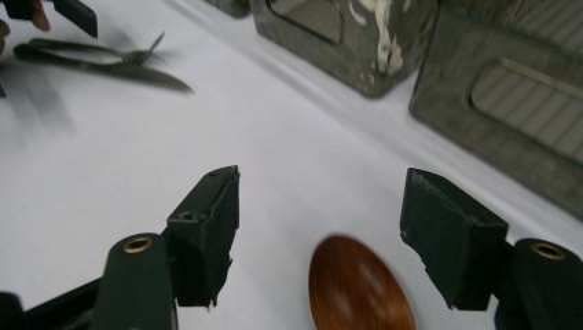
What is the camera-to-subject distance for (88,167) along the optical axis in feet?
0.714

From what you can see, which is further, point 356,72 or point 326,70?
point 326,70

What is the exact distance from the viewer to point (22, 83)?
0.951 ft

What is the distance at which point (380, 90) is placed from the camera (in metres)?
0.212

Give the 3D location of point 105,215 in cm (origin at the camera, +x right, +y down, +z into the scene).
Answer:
(-12.0, 3.2, 19.1)

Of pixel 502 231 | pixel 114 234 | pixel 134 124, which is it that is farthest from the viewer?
pixel 134 124

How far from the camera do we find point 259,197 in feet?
0.605

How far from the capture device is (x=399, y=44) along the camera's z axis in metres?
0.189

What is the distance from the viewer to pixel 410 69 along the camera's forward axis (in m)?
0.223

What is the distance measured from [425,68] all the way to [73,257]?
23.6 centimetres

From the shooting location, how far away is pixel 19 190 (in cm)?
21.3

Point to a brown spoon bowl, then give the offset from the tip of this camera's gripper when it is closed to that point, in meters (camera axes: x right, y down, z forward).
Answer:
(358, 289), offset (0.022, 0.050, 0.024)

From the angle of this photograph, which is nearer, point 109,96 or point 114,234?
point 114,234

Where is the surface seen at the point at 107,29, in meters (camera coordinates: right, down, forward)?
(-0.205, -0.152, 0.331)

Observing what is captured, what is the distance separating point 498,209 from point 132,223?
0.213 meters

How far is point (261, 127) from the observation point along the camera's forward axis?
0.217 metres

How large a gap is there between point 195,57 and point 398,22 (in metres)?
0.186
